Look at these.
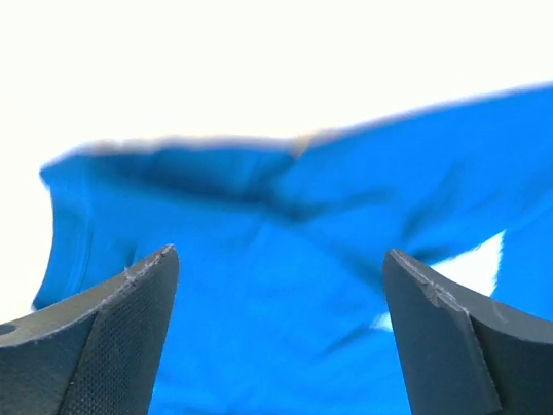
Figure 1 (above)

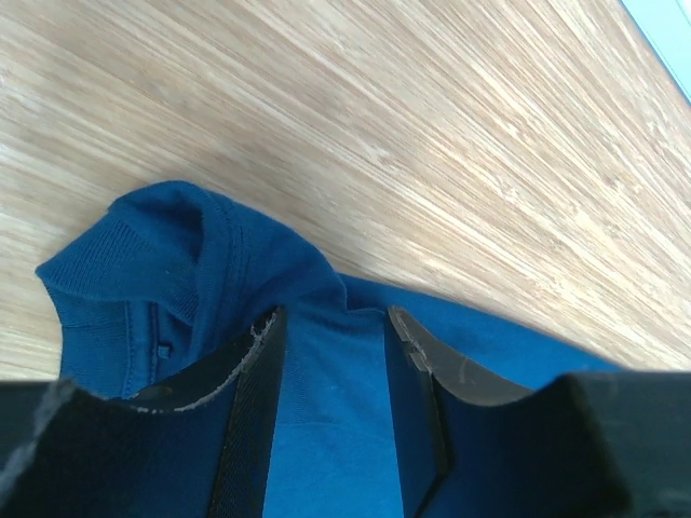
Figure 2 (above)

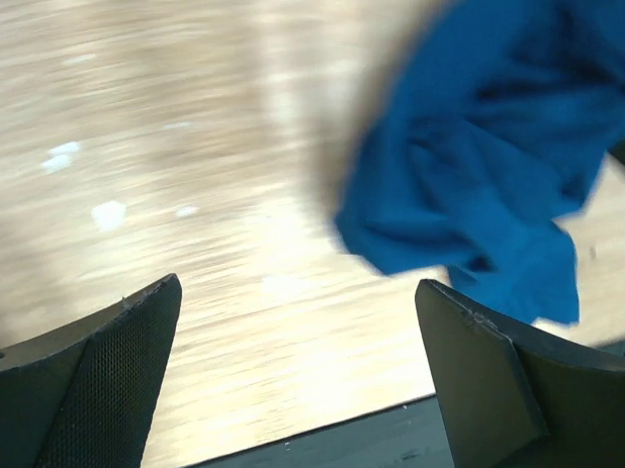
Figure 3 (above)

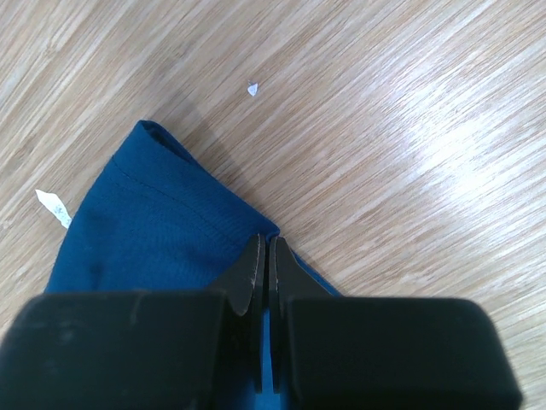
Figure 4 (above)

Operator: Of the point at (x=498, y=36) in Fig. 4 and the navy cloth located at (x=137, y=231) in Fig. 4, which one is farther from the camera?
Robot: navy cloth located at (x=137, y=231) in Fig. 4
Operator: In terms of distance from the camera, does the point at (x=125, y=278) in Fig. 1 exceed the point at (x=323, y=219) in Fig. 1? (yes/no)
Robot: no
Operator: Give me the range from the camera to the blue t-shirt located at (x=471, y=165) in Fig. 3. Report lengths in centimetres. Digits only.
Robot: 25.4
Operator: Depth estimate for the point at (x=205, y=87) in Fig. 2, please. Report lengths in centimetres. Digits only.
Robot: 12.1
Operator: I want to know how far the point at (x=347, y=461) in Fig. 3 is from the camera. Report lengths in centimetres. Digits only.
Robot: 35.1
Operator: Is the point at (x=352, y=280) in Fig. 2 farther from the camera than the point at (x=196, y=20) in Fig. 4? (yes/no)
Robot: yes
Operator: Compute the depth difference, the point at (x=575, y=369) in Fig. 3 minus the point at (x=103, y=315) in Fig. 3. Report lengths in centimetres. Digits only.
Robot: -3.7
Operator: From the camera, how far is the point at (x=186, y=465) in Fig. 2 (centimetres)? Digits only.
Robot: 5.5
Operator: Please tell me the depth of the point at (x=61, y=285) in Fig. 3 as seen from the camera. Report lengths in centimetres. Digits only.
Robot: 25.6
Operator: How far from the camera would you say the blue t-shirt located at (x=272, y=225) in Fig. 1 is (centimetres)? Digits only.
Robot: 30.4
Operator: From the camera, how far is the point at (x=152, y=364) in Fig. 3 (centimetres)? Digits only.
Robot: 11.9
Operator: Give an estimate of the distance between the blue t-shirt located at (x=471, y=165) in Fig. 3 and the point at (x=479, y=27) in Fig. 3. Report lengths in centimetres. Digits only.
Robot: 8.2
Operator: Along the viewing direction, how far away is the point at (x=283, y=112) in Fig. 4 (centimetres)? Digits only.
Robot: 13.6
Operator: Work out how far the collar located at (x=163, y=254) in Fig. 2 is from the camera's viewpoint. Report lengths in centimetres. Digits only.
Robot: 12.7
